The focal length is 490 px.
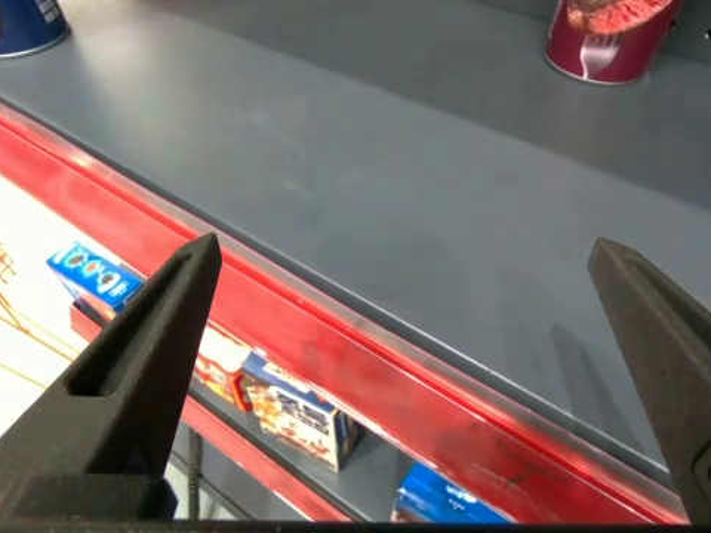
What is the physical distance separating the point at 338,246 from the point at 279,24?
0.743 ft

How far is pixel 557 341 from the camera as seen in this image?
0.209 metres

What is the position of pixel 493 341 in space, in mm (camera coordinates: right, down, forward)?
(60, 33, 208)

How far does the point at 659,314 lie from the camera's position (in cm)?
9.3

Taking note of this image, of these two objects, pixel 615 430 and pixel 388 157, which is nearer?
pixel 615 430

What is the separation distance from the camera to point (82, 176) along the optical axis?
28.8cm

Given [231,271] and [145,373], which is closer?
[145,373]

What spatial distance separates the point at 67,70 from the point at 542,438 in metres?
0.366

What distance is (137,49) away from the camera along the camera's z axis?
1.141 feet

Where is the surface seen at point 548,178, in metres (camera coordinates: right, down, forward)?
(0.110, -0.050, 0.272)

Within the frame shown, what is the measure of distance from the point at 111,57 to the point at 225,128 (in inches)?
4.82

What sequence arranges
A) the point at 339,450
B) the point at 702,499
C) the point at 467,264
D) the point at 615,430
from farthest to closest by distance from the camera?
the point at 339,450
the point at 467,264
the point at 615,430
the point at 702,499

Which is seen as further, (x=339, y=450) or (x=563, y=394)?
(x=339, y=450)

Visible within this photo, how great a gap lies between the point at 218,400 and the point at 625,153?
1.687 ft

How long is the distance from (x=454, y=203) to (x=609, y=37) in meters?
0.157

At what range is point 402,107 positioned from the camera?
0.307 metres

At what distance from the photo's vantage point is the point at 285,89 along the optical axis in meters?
0.319

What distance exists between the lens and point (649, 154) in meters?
0.289

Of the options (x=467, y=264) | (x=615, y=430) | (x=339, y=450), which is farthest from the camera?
(x=339, y=450)

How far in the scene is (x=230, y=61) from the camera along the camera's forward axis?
1.112 ft

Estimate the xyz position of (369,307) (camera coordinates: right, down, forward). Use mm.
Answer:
(7, 18, 218)

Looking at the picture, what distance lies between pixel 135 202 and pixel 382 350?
6.26 inches

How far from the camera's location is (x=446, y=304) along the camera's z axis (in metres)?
0.219
